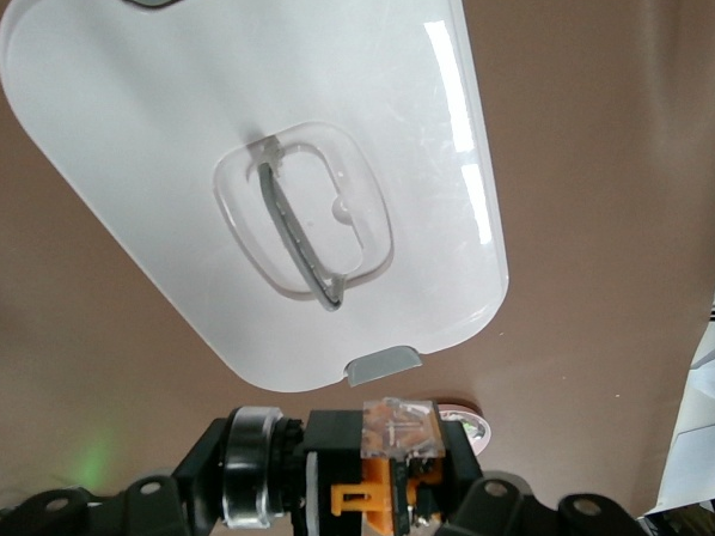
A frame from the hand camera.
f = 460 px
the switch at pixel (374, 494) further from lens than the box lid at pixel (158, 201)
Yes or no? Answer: No.
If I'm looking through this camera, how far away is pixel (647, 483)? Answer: Roughly 37.8 inches.
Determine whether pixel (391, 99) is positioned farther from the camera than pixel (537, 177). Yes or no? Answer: No.
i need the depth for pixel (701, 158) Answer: Roughly 18.5 inches.
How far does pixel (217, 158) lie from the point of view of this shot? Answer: Roughly 10.5 inches.
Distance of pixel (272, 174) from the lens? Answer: Roughly 10.0 inches.
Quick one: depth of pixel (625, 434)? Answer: Roughly 32.2 inches.
